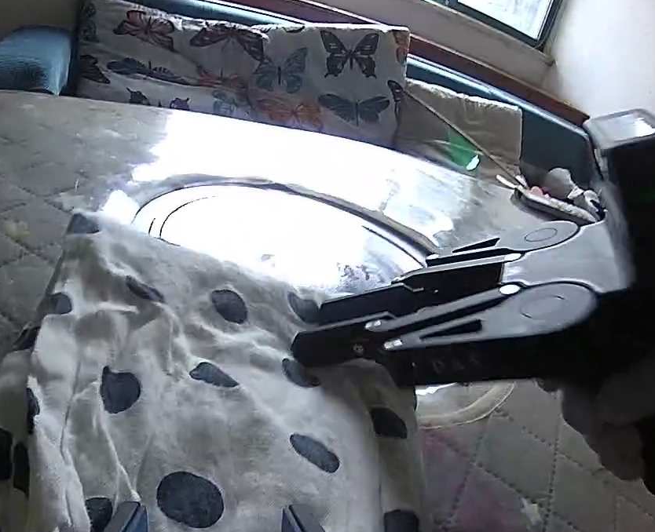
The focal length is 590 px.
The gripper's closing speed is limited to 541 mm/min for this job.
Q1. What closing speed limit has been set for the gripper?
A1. The gripper's closing speed limit is 541 mm/min.

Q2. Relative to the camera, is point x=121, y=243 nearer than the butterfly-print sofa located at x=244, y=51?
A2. Yes

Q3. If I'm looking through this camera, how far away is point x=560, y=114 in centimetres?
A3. 274.9 centimetres

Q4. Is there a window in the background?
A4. Yes, part of a window can be seen at the top right.

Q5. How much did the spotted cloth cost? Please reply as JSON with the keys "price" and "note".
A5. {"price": null, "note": "The photo doesn't show what the cloth cost, so I can't tell."}

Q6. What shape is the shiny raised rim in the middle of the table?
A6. Round, like a circle.

